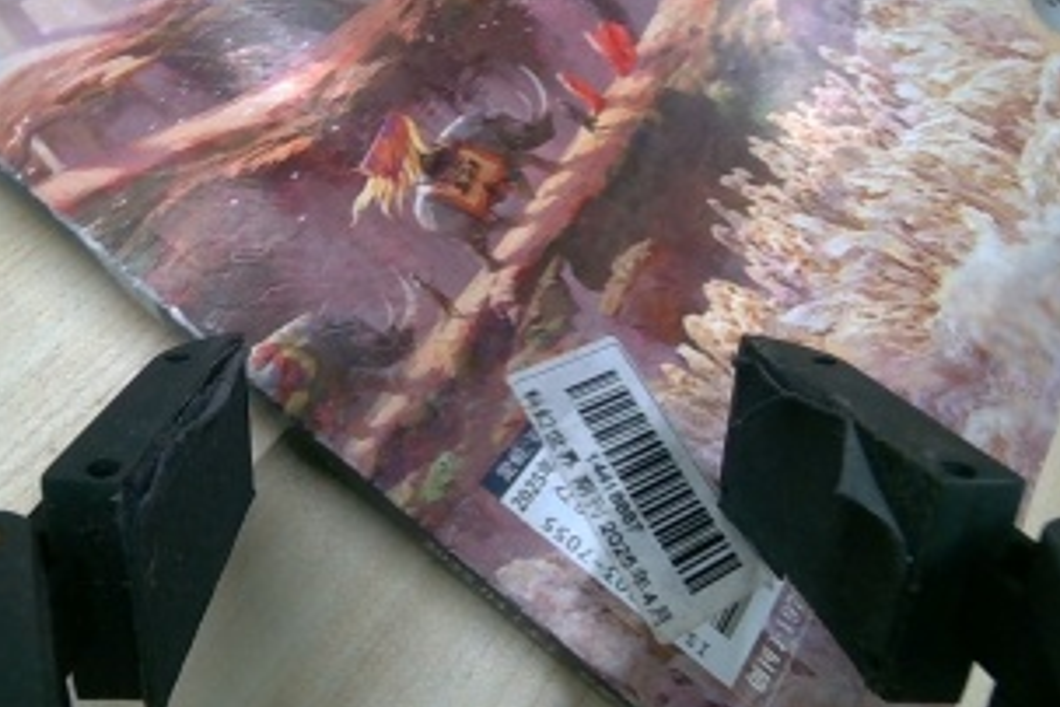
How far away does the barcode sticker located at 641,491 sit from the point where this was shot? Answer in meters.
0.103 meters.
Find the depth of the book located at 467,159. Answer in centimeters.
12.7 centimeters.
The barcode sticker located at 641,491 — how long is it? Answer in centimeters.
4.0 centimeters.
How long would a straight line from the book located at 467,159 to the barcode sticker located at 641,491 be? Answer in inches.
2.4 inches.
